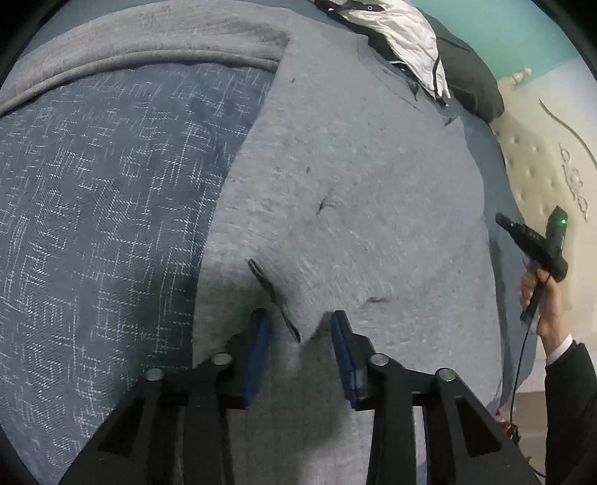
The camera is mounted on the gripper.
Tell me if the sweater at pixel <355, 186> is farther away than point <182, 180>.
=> Yes.
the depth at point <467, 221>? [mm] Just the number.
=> 288
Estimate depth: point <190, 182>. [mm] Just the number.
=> 116
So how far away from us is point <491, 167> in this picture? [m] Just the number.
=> 0.622
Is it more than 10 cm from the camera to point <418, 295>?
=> Yes.
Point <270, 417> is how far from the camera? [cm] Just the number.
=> 10.3
